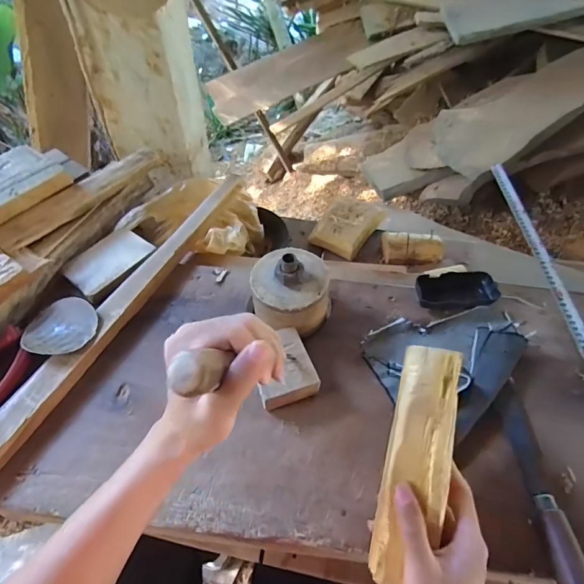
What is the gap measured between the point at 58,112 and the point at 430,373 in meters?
0.877

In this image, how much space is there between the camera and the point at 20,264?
0.530 m

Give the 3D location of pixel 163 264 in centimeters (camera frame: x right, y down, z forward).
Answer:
(-19.2, -4.0, 57.3)

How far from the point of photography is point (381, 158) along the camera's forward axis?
1613 millimetres

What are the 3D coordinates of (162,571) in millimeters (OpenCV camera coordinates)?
(-184, 397, 548)

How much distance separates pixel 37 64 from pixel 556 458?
100.0 centimetres

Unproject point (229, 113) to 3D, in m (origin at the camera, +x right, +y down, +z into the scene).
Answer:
(-0.292, -0.835, 1.803)

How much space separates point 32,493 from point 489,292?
611 mm

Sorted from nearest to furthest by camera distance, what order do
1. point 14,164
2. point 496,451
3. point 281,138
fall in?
1. point 496,451
2. point 14,164
3. point 281,138

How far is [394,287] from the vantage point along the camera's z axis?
570 mm

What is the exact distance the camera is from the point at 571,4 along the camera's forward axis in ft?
5.954

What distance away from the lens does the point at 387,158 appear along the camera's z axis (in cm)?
160.5

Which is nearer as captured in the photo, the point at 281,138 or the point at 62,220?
the point at 62,220

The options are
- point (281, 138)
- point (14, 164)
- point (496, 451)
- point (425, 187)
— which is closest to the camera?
point (496, 451)

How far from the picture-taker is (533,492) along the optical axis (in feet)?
1.309

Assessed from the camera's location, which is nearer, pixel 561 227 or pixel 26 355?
pixel 26 355

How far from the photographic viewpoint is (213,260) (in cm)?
67.6

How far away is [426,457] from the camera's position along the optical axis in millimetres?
345

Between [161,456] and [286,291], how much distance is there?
24.4 centimetres

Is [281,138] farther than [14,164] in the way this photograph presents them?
Yes

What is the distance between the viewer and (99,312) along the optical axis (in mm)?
519

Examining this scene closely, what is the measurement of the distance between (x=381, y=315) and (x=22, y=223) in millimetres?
541

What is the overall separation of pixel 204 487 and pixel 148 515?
3.94 inches
